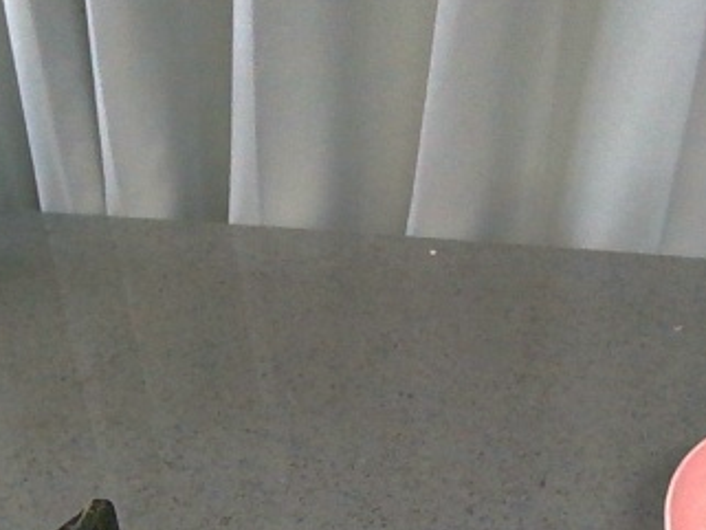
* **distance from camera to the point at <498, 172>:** 726 millimeters
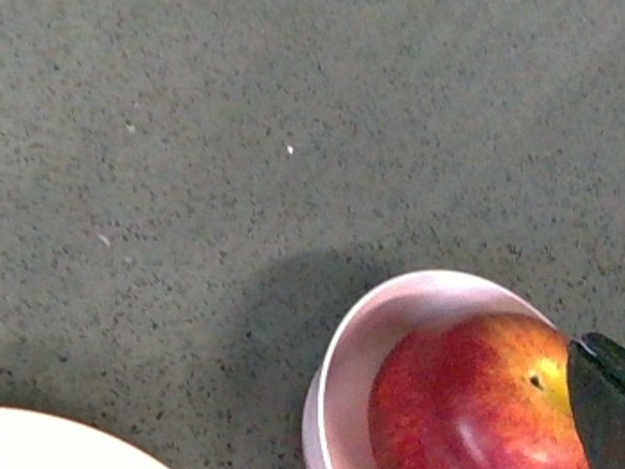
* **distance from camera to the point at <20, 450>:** 225 millimeters
